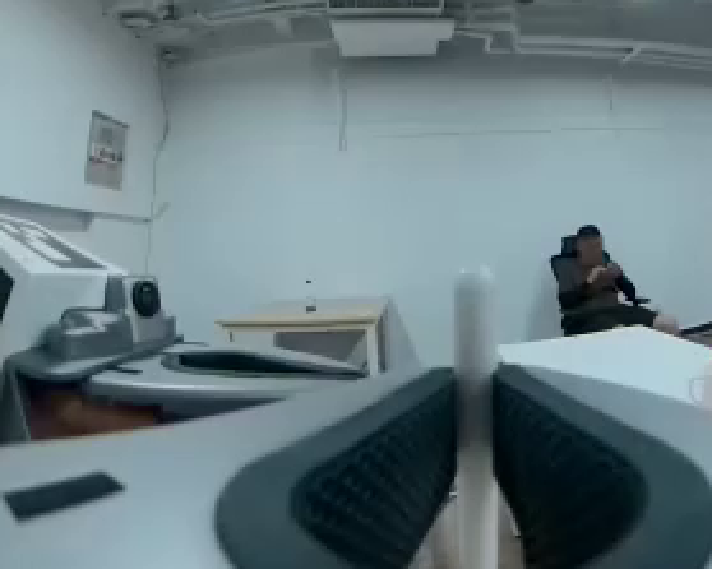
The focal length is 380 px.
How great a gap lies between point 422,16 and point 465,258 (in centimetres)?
198.4

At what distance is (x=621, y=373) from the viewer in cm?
92.3

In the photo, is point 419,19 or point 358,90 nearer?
point 419,19

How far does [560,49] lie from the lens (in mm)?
2390

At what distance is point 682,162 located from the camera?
2.692m

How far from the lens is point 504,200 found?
3022 mm

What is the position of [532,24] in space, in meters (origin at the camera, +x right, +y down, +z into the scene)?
(1.417, -2.183, 2.503)

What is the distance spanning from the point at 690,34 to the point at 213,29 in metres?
4.759

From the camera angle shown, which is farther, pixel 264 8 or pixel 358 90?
pixel 358 90

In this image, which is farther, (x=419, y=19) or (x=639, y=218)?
(x=639, y=218)

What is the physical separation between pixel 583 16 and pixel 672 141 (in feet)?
5.088

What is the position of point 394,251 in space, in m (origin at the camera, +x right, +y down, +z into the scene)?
(0.309, -0.267, 3.213)

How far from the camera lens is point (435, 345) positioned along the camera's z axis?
3241 millimetres

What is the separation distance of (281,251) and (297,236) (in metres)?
0.184

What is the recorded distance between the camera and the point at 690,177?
106.17 inches

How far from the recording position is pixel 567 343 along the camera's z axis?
126.6 cm

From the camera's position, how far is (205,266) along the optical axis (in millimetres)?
3456
